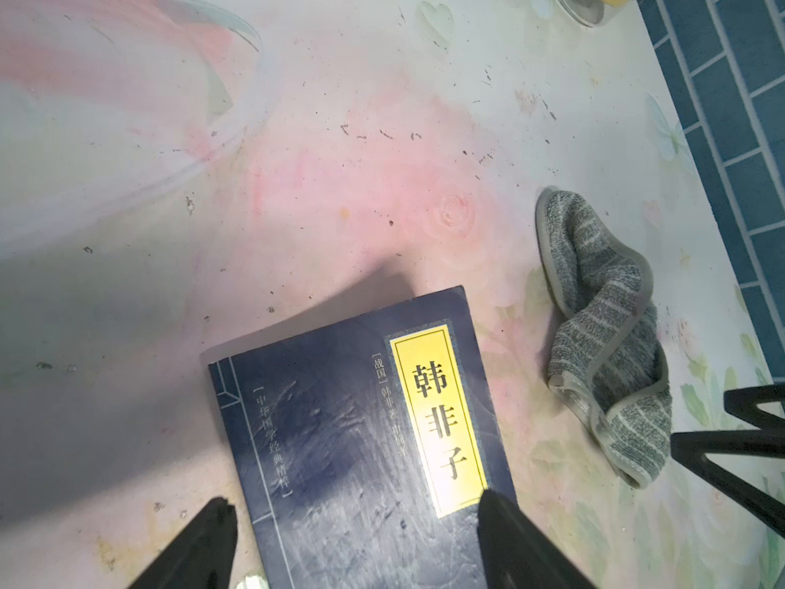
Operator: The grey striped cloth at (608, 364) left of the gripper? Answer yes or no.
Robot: No
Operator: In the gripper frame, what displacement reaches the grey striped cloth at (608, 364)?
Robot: Right: 17.8 centimetres, down: 5.5 centimetres, forward: 13.4 centimetres
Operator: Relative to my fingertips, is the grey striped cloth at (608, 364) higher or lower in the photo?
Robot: Higher
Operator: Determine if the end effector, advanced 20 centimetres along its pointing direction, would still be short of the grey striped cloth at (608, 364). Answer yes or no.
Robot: No
